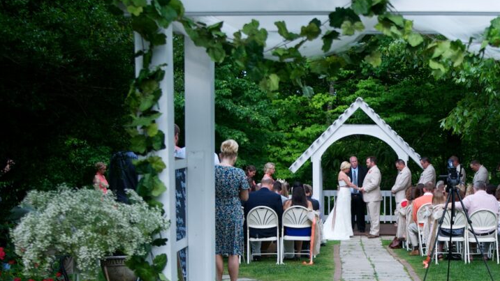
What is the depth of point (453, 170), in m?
9.016
